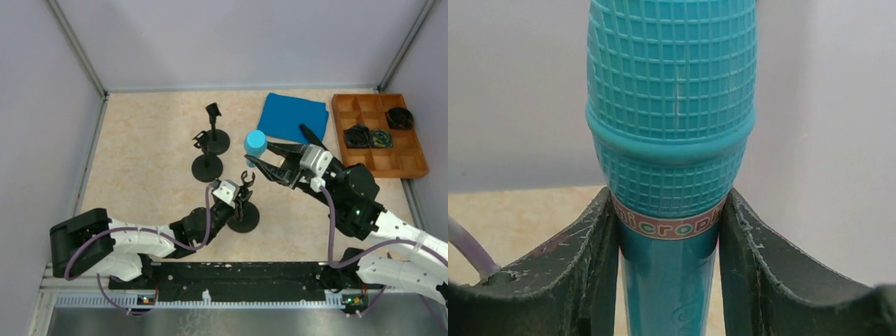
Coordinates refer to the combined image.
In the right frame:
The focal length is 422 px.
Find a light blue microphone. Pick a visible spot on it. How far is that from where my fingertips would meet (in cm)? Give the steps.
Where the fingertips would meet: pixel (673, 198), depth ~ 14.9 cm
Light blue microphone: pixel (673, 88), depth ~ 9.1 cm
Ahead = object depth - fingertip depth = 9.1 - 14.9 = -5.8 cm
Right of the fingertips ~ 0.1 cm
Down from the fingertips ~ -3.2 cm
Distance = sqrt(ahead**2 + right**2 + down**2) = sqrt((-5.8)**2 + 0.1**2 + (-3.2)**2) = 6.6 cm
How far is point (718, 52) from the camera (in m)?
0.090
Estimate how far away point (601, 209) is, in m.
0.118
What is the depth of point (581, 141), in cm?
88.5
